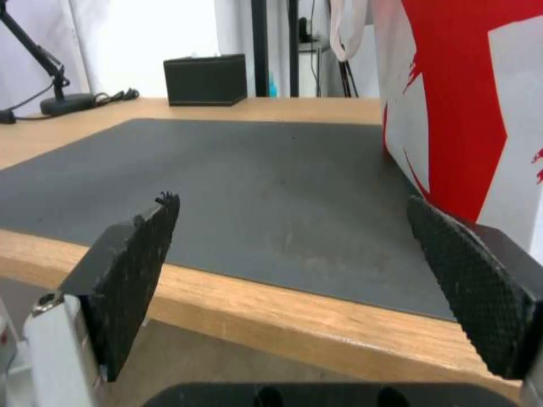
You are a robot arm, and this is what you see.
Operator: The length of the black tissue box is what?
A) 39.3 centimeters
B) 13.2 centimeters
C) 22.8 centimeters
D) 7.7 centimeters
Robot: C
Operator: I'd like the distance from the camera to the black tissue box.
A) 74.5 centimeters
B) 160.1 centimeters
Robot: A
